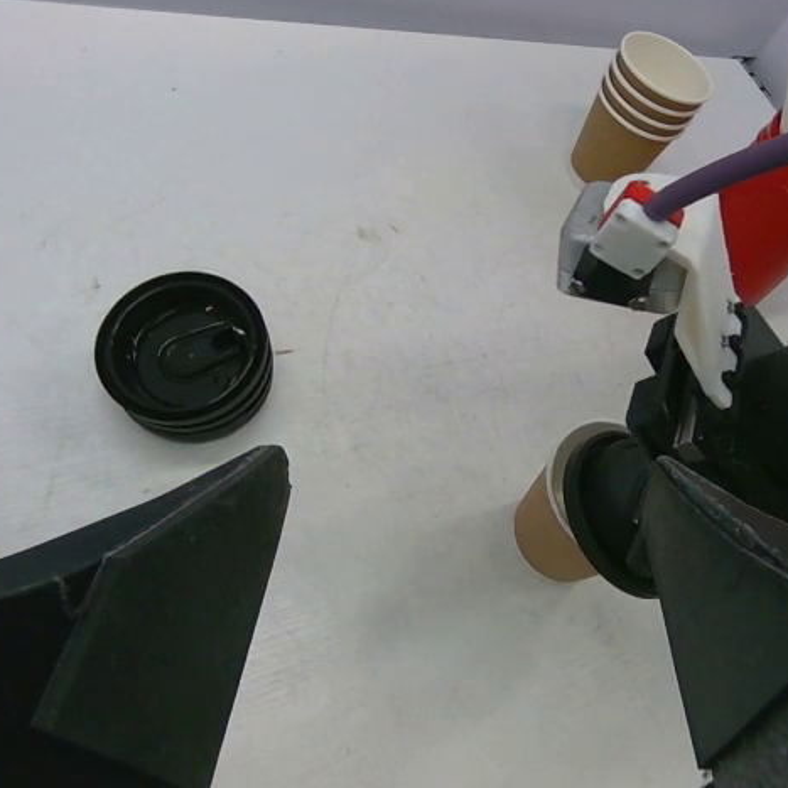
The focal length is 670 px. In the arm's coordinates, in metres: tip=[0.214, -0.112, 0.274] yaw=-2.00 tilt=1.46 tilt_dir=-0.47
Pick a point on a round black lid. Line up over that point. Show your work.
Round black lid: at (615, 512)
Where the gripper would land: (312, 664)
Error right in the picture ≈ 0.117 m
Error up in the picture ≈ 0.056 m
Picture right, in the arm's axes = (cos(yaw), sin(yaw)) = (cos(-2.00), sin(-2.00)) = (-0.416, -0.909)
Picture up, in the arm's axes = (-sin(yaw), cos(yaw)) = (0.909, -0.416)
Move = error right × picture right + error up × picture up = 0.117 × (-0.416, -0.909) + 0.056 × (0.909, -0.416) = (0.002, -0.130) m
Goal = tip + move = (0.214, -0.112) + (0.002, -0.130) = (0.216, -0.242) m
Length of the move = √(0.002² + (-0.130)²) = 0.130 m
Already lined up (within 0.02 m)? 0.130 ≥ 0.02, so no
